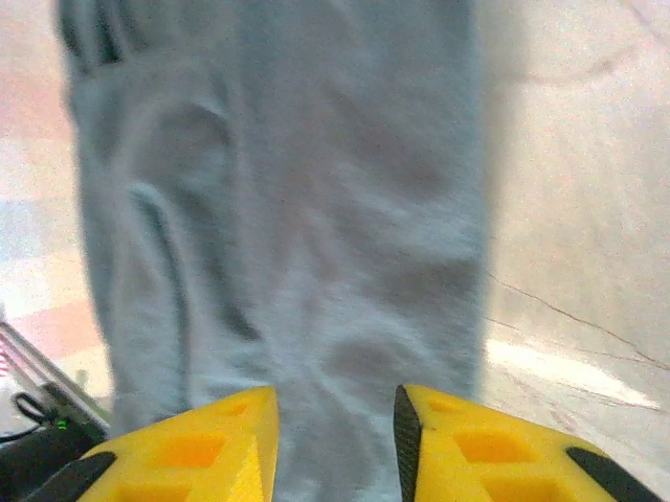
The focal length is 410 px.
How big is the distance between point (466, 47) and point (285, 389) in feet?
0.460

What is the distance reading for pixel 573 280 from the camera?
10.2 cm

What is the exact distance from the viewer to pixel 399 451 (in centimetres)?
9.1

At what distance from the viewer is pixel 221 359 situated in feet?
0.565

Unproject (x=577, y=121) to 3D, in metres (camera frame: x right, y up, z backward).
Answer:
(0.058, 0.031, -0.096)

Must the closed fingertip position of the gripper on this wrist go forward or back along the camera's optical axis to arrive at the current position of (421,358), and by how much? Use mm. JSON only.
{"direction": "forward", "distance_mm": 40}

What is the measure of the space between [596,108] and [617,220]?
2.6 cm

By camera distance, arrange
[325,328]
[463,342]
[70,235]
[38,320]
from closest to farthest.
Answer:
[463,342] < [325,328] < [70,235] < [38,320]

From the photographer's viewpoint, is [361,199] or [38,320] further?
[38,320]

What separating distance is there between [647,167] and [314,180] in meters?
0.092

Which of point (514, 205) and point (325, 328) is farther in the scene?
point (325, 328)

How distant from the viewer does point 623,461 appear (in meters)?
0.102

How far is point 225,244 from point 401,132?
0.085 m

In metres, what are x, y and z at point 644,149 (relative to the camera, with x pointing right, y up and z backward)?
(0.069, 0.023, -0.089)

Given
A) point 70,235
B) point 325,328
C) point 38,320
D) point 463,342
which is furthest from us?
point 38,320

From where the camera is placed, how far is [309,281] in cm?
15.0

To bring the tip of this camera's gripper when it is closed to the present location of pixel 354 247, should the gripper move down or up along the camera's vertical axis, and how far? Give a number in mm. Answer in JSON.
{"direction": "up", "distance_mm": 37}

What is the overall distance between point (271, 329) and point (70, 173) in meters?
0.235

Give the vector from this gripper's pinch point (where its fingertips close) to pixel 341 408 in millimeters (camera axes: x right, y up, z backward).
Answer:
(3, -25, -66)

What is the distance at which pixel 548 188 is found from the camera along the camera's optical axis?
0.102 meters

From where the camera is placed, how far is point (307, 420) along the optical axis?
17.4cm

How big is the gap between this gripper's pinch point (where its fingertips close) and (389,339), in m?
0.049

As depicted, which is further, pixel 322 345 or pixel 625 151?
pixel 322 345

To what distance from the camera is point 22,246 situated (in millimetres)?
423

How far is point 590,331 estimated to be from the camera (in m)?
0.102

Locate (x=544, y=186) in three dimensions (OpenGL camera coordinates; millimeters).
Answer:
(54, 17, -103)
